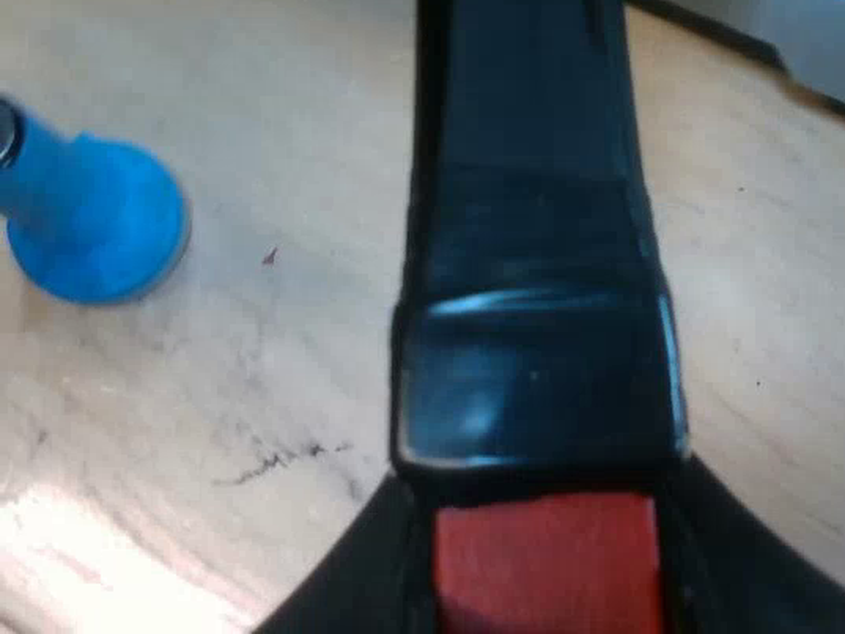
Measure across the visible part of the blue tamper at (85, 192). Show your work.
True size ~ 4.7 cm
Endpoints: (48, 291), (105, 139)
Size in the image = sqrt((105 - 48)**2 + (291 - 139)**2) = 162 px
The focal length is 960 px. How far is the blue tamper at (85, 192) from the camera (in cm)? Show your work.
Distance = focal length * true size / size in the image = 960 * 4.7 / 162 = 27.9 cm
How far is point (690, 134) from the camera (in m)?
0.29
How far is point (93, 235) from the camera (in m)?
0.27
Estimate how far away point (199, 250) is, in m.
0.29
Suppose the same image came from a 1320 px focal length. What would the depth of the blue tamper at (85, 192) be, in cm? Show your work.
Distance = focal length * true size / size in the image = 1320 * 4.7 / 162 = 38.3 cm
